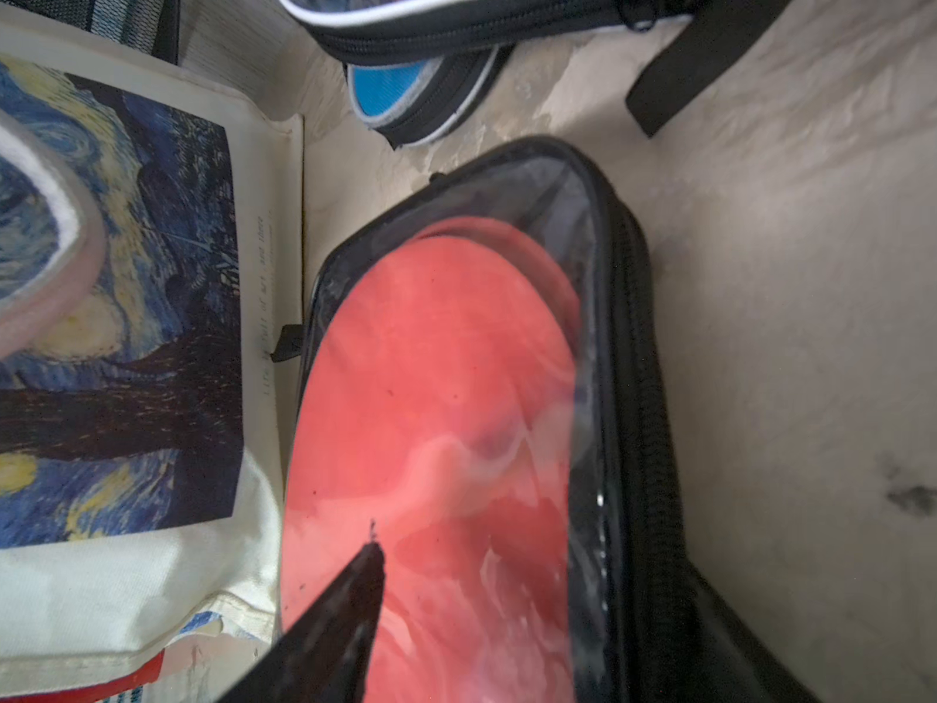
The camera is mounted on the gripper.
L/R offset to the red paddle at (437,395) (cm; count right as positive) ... -2.5
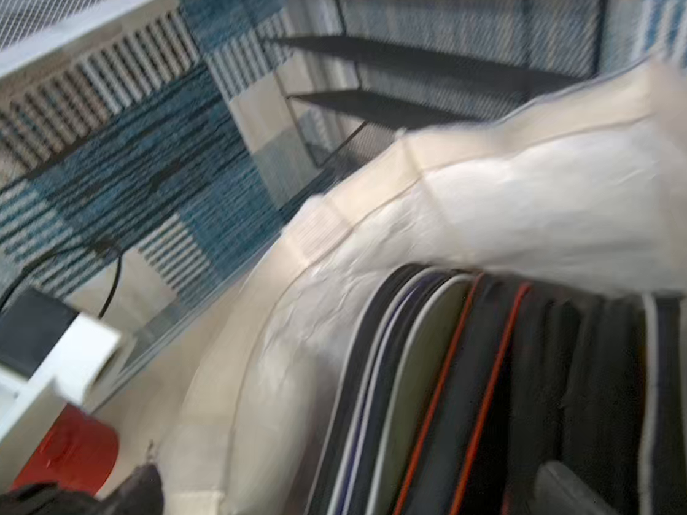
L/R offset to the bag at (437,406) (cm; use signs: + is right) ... 4.8
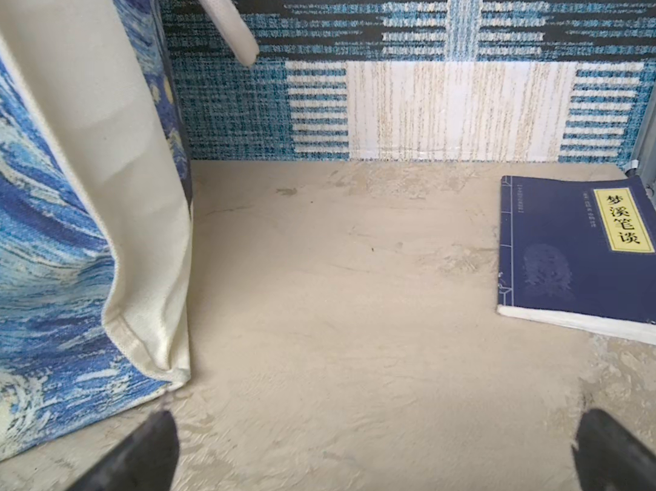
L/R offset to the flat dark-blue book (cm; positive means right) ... 16.9
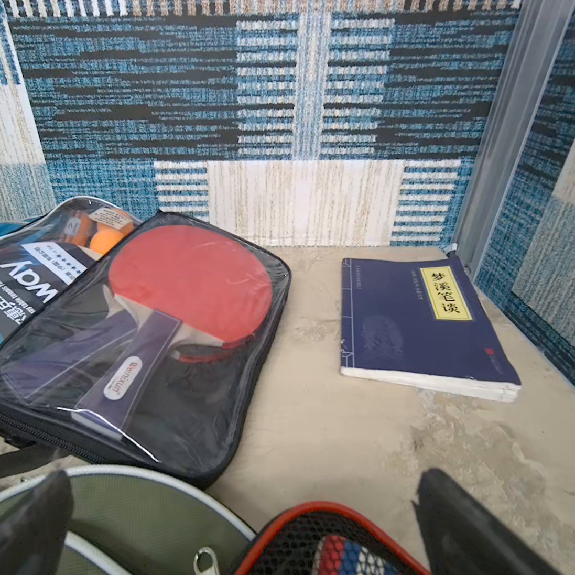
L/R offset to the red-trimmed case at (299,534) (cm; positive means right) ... 2.0
